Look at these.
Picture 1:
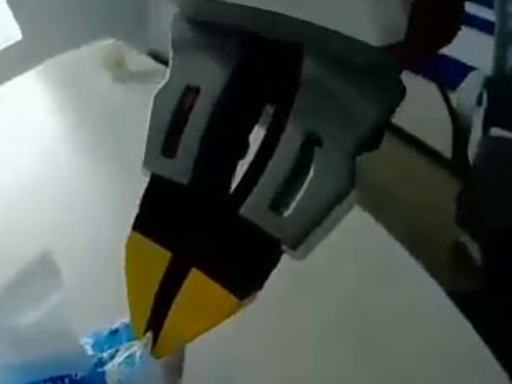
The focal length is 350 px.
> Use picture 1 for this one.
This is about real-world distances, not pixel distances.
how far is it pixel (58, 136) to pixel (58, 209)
Best guess: 24.2 cm.
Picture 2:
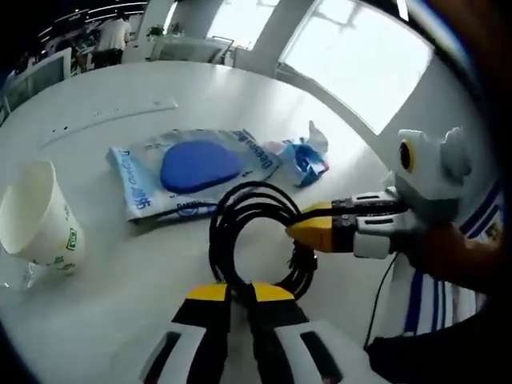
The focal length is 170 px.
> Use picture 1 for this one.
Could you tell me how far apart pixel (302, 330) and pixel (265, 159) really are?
Best guess: 15.5 cm.
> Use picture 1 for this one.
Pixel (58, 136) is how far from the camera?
The depth is 55.9 cm.
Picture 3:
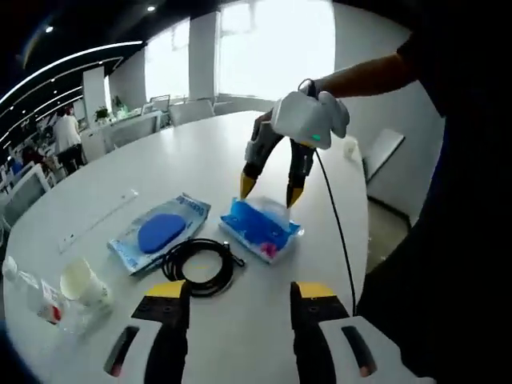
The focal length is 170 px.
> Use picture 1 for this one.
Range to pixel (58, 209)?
Around 38.4 cm.
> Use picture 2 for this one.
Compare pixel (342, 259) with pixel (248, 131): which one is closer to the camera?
Looks like pixel (342, 259).
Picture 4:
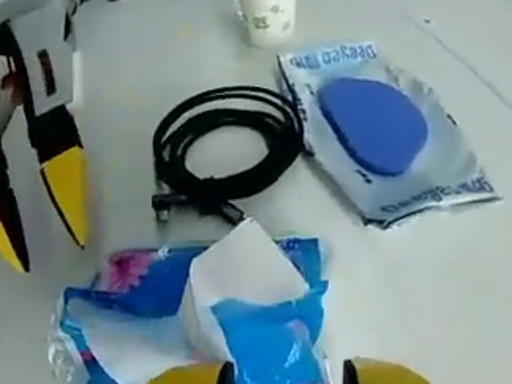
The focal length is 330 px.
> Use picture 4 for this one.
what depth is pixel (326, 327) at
Roughly 17.1 cm.
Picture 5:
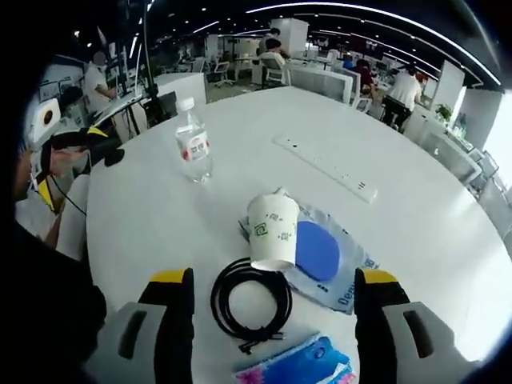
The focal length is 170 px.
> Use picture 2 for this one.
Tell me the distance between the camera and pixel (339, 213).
The depth is 15.4 cm.
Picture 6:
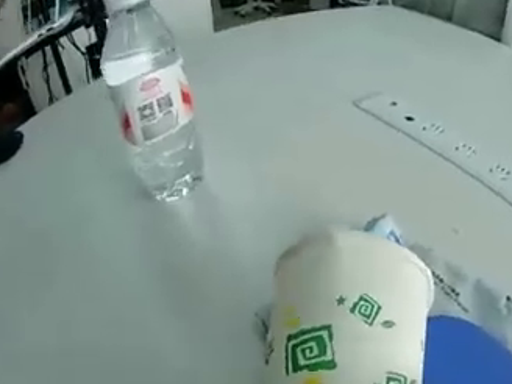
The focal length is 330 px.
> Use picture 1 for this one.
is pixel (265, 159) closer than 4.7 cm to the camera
No
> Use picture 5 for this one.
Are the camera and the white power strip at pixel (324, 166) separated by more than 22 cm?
Yes
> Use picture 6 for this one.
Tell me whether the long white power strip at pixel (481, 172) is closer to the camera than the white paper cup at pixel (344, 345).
No
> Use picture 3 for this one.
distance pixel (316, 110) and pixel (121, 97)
Somewhere around 569.0 cm.
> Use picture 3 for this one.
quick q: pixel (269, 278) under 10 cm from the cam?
No
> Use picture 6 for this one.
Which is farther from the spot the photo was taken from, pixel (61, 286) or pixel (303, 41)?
It's pixel (303, 41).
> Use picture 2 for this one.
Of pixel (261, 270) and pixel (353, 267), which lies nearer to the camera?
Pixel (261, 270), it seems.
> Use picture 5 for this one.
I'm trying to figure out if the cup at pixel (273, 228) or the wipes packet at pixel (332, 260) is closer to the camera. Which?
It looks like the cup is nearer.
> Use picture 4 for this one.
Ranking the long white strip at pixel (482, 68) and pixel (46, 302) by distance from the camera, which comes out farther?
The long white strip at pixel (482, 68), I'd say.
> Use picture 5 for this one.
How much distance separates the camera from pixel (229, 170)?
Its depth is about 37.3 cm.
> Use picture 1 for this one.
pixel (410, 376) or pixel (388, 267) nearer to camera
Pixel (410, 376), it seems.
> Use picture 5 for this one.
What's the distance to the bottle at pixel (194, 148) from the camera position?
The camera is 27.4 cm from the bottle at pixel (194, 148).
